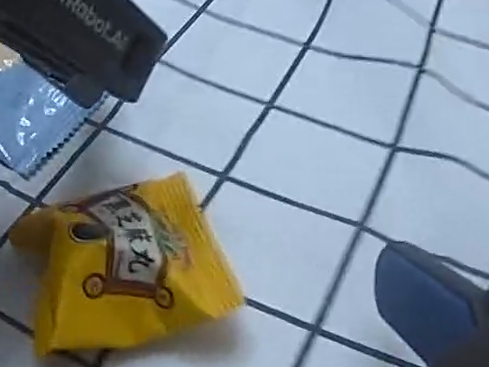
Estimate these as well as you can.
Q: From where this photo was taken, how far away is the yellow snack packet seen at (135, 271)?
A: 16.4 centimetres.
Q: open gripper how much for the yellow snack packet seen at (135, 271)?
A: 4.9 centimetres.
